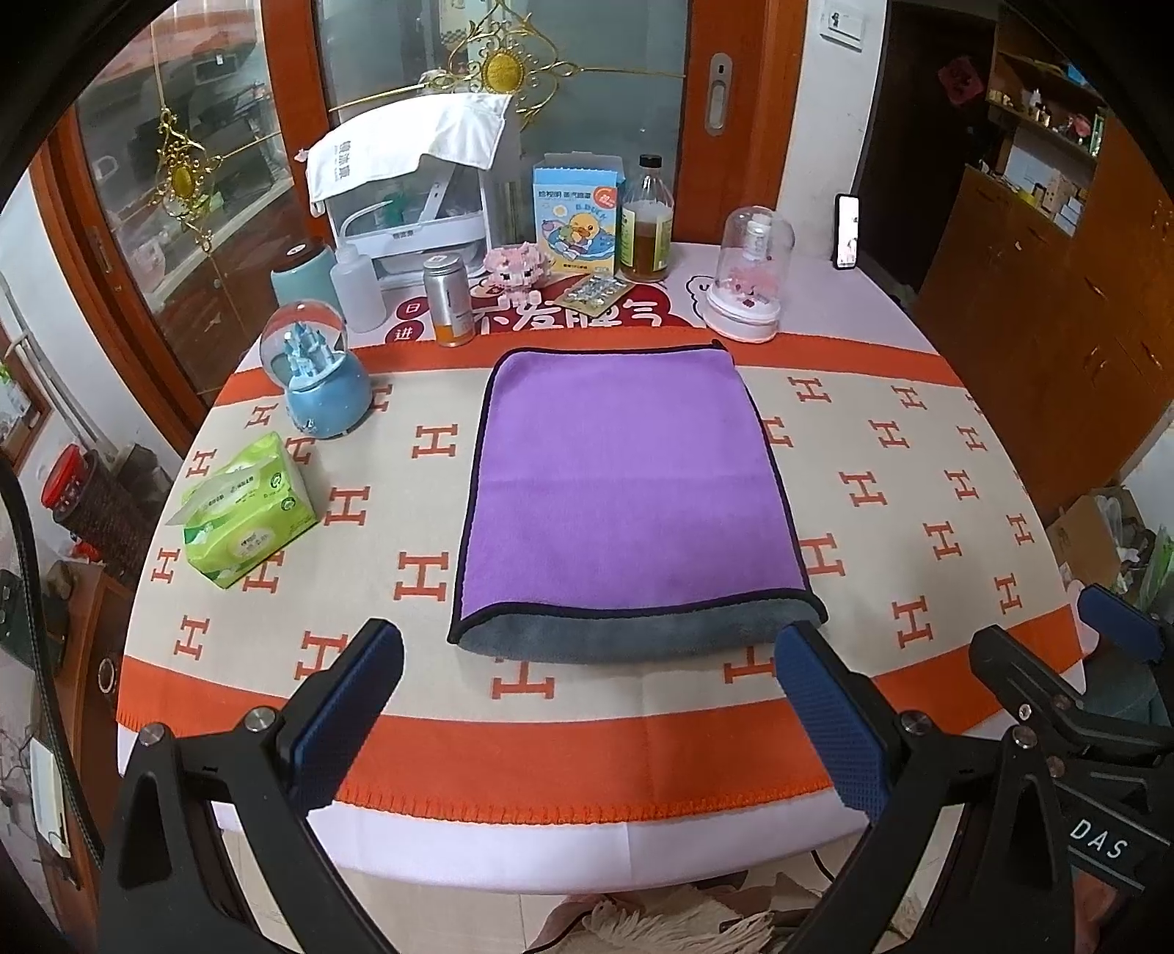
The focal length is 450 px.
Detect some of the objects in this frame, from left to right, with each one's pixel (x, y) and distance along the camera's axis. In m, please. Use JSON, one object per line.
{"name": "green tissue pack", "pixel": [250, 508], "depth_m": 0.324}
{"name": "blue snow globe", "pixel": [304, 349], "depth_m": 0.379}
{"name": "white plastic bottle", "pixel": [354, 281], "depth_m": 0.504}
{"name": "white towel", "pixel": [389, 141], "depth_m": 0.420}
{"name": "silver beverage can", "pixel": [445, 276], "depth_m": 0.456}
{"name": "pink toy figurine", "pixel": [516, 270], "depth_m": 0.544}
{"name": "blue cartoon box", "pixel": [576, 195], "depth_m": 0.535}
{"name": "purple towel", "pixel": [624, 505], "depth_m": 0.395}
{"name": "brown liquid bottle", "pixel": [646, 218], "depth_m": 0.537}
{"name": "smartphone", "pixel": [847, 207], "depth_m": 0.627}

